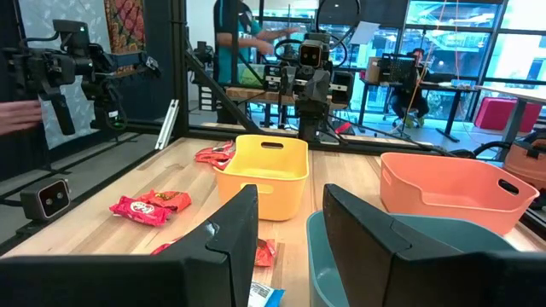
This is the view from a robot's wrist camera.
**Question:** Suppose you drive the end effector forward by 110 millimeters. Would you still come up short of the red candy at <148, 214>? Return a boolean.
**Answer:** true

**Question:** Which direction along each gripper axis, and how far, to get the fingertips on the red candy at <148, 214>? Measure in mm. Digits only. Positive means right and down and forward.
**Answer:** (-187, 168, 242)

